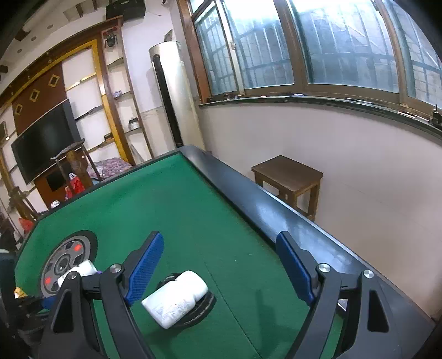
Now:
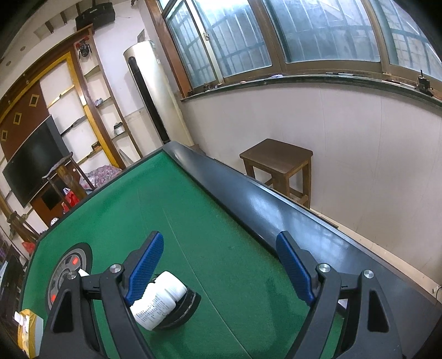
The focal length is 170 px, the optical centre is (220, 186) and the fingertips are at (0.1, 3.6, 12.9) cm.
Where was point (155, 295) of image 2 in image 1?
[177, 293]
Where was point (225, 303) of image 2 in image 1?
[240, 306]
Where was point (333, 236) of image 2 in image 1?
[337, 251]
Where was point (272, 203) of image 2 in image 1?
[280, 215]
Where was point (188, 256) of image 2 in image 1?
[205, 258]
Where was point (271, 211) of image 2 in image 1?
[278, 222]
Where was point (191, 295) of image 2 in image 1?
[210, 295]
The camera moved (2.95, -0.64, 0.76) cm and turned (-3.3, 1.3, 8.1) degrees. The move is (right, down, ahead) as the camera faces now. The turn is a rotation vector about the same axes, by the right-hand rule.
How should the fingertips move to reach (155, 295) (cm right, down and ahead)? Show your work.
In image 1: (177, 293)
Lens distortion: too large to triangulate
Depth by eye: about 11.4 cm
Right of the camera: about -5.4 cm
Down from the camera: about 9.2 cm
From the fingertips = (right, down, depth) - fingertips = (-5.4, 9.2, 11.4) - (0.1, 3.6, 12.9) = (-5.5, 5.6, -1.5) cm
Would closing now pinch that exact spot? no
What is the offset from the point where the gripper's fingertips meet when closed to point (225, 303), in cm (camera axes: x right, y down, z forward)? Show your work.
In image 1: (240, 306)
Lens distortion: too large to triangulate
Depth by eye: about 14.1 cm
Right of the camera: about 0.5 cm
Down from the camera: about 11.8 cm
From the fingertips = (right, down, depth) - fingertips = (0.5, 11.8, 14.1) - (0.1, 3.6, 12.9) = (0.4, 8.2, 1.2) cm
Would closing now pinch that exact spot? no
